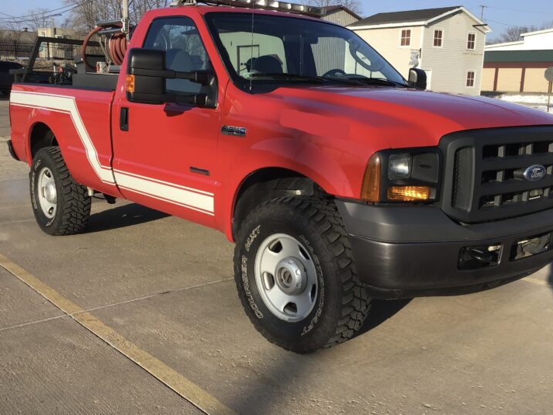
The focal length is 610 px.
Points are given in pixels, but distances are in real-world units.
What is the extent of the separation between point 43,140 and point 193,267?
249cm

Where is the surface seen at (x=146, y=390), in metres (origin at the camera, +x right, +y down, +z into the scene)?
(-0.67, 0.94, 3.13)

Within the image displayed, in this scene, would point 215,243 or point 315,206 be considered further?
point 215,243

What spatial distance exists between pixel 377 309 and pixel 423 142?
1.61m

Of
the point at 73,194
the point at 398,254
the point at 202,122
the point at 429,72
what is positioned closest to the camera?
the point at 398,254

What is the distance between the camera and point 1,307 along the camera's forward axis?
4.17 metres

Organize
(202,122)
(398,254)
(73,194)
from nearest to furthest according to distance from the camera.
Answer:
(398,254), (202,122), (73,194)

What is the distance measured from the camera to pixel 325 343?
11.1 feet

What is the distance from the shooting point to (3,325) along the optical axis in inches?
153

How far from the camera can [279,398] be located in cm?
310

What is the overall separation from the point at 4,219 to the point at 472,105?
5183 mm

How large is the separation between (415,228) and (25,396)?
211 centimetres

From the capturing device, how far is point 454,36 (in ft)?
138

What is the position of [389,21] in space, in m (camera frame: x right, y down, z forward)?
(7.85, -12.91, 42.17)

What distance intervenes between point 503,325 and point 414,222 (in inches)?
60.9

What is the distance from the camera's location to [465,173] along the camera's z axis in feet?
10.4

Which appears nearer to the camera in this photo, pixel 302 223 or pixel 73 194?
pixel 302 223

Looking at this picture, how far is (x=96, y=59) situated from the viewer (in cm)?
718

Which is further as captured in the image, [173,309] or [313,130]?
[173,309]

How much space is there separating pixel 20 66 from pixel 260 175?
3096 cm

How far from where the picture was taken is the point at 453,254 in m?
3.09

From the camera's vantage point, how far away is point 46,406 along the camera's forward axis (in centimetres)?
297

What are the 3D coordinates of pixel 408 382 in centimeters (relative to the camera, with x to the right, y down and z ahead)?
(71, 94, 329)
